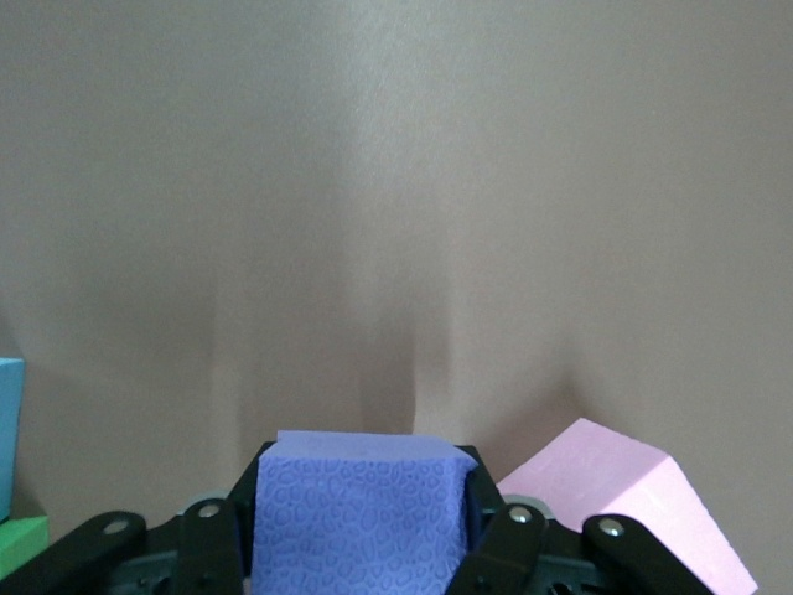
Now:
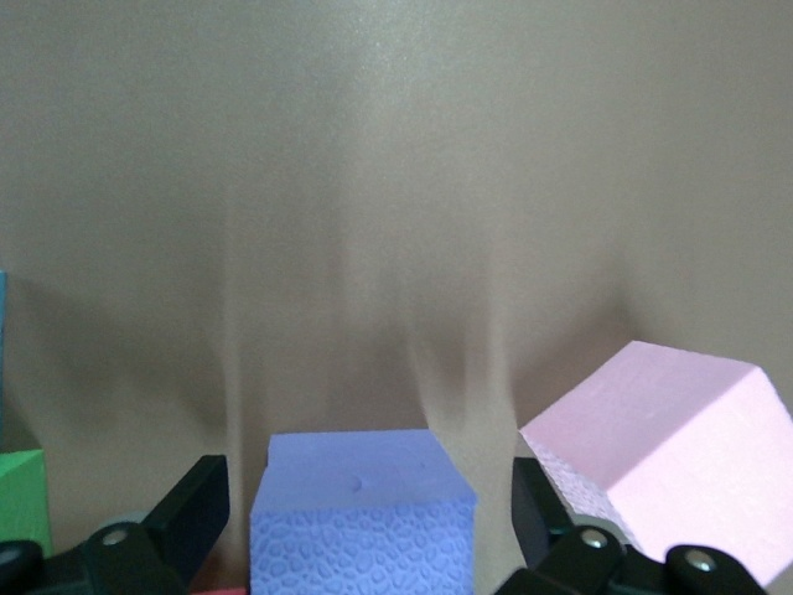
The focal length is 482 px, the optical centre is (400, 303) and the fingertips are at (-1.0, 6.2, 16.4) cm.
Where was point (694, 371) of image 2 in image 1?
[622, 454]
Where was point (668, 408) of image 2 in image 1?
[596, 490]
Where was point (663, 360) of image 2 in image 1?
[601, 440]
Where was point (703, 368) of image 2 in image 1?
[629, 452]
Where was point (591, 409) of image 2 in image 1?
[536, 485]
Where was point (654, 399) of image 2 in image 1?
[587, 479]
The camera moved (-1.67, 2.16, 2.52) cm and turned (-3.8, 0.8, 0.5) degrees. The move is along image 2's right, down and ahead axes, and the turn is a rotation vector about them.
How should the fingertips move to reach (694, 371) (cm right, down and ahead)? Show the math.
Match in image 1: (622, 454)
Lens distortion: small
Corrected for the turn = (622, 454) rotated by (3.8, -0.8, -0.5) degrees = (611, 417)
Parallax in x = 611 - 694 = -83 px
Pixels from centre = 611 - 400 = 211 px
Depth = (focal length * move right - pixels from centre * move ahead) / parallax = (482 * (-1.67) - 211 * 2.52) / (-83) = (-804.94 - 531.72) / (-83) = -1336.66 / (-83) = 16.1 cm
Right of the camera = (x - centre x) * depth / focal length = (694 - 400) * 16.1 / 482 = 9.8 cm
Down from the camera = (y - centre y) * depth / focal length = (371 - 303) * 16.1 / 482 = 2.3 cm
Offset = (right, down, depth) - fingertips = (9.8, 2.3, 16.1) - (-1.0, 6.2, 16.4) = (10.8, -3.9, -0.3) cm
Is that point where the fingertips would close? no
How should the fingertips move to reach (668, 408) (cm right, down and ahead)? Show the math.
Match in image 1: (596, 490)
Lens distortion: small
Corrected for the turn = (596, 490) rotated by (3.8, -0.8, -0.5) degrees = (585, 452)
Parallax in x = 585 - 668 = -83 px
Pixels from centre = 585 - 400 = 185 px
Depth = (focal length * move right - pixels from centre * move ahead) / parallax = (482 * (-1.67) - 185 * 2.52) / (-83) = (-804.94 - 466.2) / (-83) = -1271.14 / (-83) = 15.3 cm
Right of the camera = (x - centre x) * depth / focal length = (668 - 400) * 15.3 / 482 = 8.5 cm
Down from the camera = (y - centre y) * depth / focal length = (408 - 303) * 15.3 / 482 = 3.3 cm
Offset = (right, down, depth) - fingertips = (8.5, 3.3, 15.3) - (-1.0, 6.2, 16.4) = (9.5, -2.9, -1.1) cm
Is that point where the fingertips would close? no
